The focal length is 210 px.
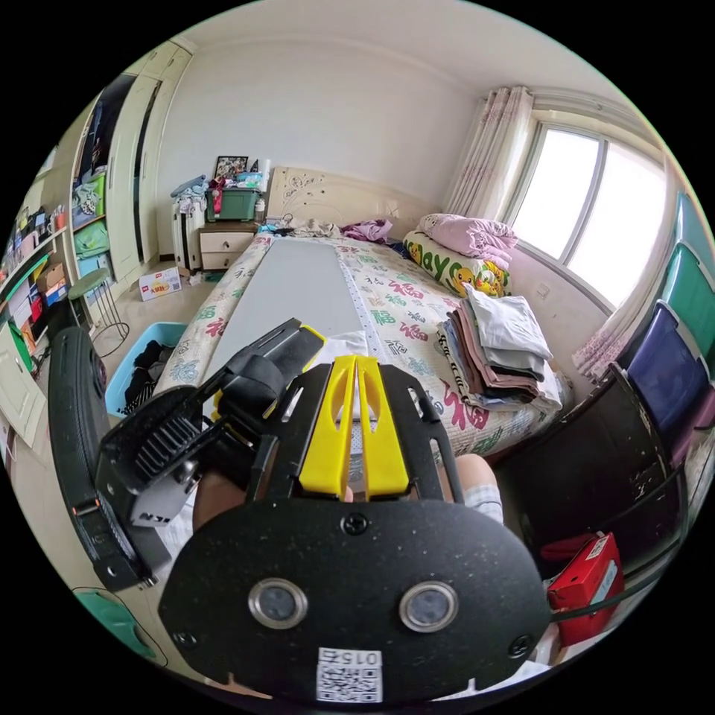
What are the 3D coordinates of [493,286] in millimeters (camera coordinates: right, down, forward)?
(1050, -599, 1391)

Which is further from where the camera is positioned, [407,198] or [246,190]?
[407,198]

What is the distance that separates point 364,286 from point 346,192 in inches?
67.11

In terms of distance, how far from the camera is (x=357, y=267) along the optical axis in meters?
1.322

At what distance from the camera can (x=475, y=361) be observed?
0.668 metres

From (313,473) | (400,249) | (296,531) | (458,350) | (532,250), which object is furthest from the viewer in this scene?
(400,249)

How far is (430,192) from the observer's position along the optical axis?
2.068 meters

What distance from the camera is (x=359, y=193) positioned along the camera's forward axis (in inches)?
76.60

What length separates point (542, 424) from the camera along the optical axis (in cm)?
79.9

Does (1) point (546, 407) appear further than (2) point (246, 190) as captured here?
No

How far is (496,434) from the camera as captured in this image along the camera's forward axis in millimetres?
649

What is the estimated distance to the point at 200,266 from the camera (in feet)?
5.449

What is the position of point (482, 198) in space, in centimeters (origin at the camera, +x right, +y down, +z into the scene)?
(126.8, -168.2, 153.8)

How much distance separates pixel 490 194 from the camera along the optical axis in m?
1.437

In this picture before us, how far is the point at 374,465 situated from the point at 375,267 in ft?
5.060

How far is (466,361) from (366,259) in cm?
118.2

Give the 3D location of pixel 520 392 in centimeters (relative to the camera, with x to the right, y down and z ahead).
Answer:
(59.8, 10.8, 64.4)

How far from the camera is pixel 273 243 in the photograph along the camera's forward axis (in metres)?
1.369

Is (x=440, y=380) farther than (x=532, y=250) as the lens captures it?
No

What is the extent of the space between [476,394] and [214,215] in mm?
2531

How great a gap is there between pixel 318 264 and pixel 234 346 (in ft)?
2.742

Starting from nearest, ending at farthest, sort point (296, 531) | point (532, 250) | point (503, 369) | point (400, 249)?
1. point (296, 531)
2. point (503, 369)
3. point (532, 250)
4. point (400, 249)

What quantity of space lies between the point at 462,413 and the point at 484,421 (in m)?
0.107
